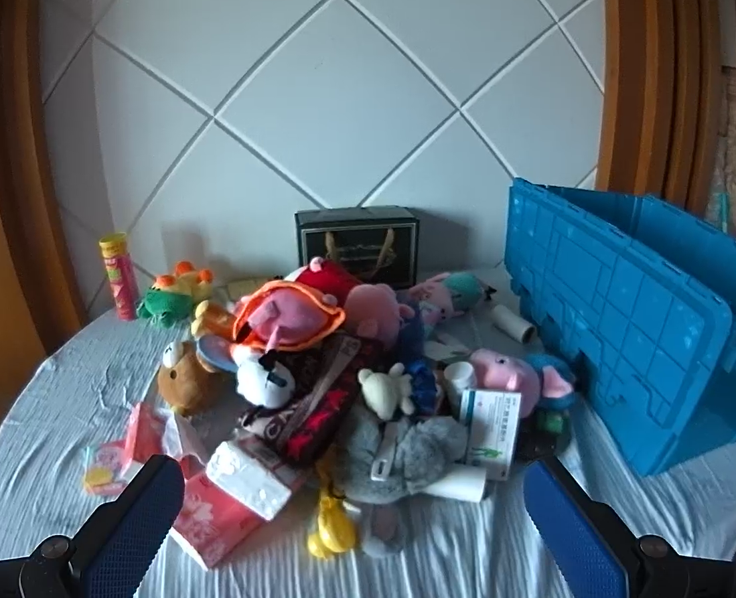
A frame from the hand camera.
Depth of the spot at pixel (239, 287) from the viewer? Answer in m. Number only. 1.000
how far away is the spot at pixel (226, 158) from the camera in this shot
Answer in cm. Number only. 89.9
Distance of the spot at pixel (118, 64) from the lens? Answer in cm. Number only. 72.8
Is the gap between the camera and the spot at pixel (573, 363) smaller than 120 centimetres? Yes.
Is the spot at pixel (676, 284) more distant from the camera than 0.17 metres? Yes.
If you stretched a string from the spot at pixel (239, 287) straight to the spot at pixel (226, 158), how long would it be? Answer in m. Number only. 0.323
